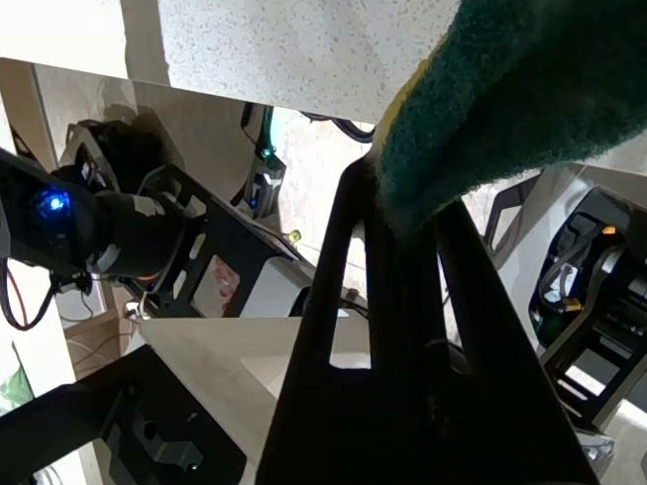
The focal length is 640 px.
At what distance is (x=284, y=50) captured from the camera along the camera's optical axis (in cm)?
46.0

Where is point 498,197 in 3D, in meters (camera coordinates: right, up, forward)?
(0.320, 0.084, 1.159)

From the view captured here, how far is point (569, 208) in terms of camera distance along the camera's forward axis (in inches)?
40.62

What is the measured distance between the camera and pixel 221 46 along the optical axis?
0.516 metres

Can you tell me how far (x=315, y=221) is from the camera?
1.989 m

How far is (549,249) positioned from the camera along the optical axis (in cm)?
108.2

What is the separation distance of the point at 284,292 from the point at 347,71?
0.237 m

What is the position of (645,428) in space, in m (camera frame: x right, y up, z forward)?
(0.607, -0.350, 1.207)

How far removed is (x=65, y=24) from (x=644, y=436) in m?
1.181

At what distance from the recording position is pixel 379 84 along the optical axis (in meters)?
0.402

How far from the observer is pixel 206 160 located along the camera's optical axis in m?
2.264

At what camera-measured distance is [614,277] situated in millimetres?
1028

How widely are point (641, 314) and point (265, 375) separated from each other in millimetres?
824

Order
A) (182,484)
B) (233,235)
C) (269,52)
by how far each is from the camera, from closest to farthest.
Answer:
1. (182,484)
2. (269,52)
3. (233,235)

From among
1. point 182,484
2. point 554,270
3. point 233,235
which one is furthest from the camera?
point 554,270

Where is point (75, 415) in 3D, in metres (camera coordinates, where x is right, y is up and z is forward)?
(-0.123, -0.085, 0.321)

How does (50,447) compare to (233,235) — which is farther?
(233,235)

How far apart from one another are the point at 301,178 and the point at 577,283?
107.0 centimetres

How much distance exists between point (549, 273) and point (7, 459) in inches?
37.94

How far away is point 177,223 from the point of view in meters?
0.677

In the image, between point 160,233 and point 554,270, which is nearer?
point 160,233

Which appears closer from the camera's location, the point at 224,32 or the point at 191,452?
the point at 191,452

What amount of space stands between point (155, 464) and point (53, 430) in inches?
2.12
